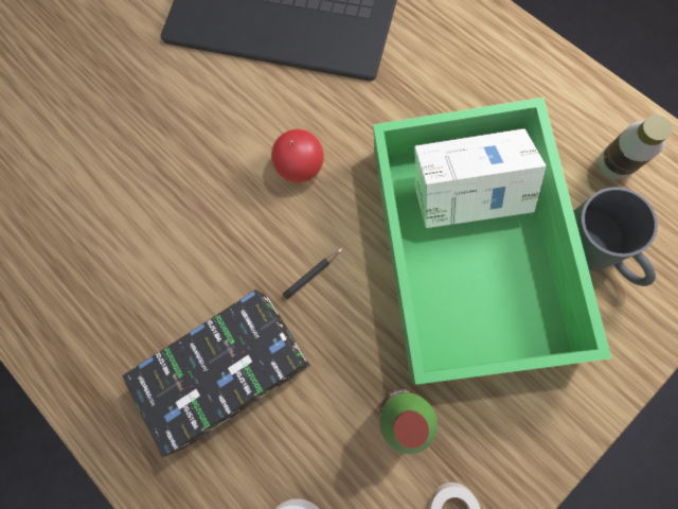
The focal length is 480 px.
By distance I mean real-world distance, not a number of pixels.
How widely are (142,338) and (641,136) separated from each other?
2.083ft

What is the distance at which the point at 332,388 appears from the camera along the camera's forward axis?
57.5cm

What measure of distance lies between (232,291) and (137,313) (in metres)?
0.13

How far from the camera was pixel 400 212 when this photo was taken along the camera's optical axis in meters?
0.61

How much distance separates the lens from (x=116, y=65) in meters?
0.71

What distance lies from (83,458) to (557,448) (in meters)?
0.56

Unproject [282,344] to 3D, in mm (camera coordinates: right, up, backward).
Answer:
(-63, -99, -528)

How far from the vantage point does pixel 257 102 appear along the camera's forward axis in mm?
672

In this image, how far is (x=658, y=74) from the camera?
1.41 metres

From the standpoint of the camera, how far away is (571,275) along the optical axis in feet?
1.73

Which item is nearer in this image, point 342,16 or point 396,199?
point 396,199

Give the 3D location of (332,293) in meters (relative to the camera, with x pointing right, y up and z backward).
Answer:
(-0.009, -0.049, -0.602)

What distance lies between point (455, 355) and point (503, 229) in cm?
16.9

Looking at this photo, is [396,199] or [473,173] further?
[396,199]

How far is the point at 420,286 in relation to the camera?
591mm

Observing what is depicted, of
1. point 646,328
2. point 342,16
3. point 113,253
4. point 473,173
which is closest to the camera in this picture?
point 473,173

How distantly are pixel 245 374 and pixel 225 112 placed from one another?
36.7cm

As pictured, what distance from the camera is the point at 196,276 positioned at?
62.1 centimetres

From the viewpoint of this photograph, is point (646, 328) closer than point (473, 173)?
No

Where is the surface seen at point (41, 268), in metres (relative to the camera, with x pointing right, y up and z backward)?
(-0.399, -0.019, -0.642)

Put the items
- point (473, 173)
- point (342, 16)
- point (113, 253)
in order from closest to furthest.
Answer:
point (473, 173)
point (113, 253)
point (342, 16)

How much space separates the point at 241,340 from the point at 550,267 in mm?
379

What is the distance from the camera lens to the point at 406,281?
0.52 metres
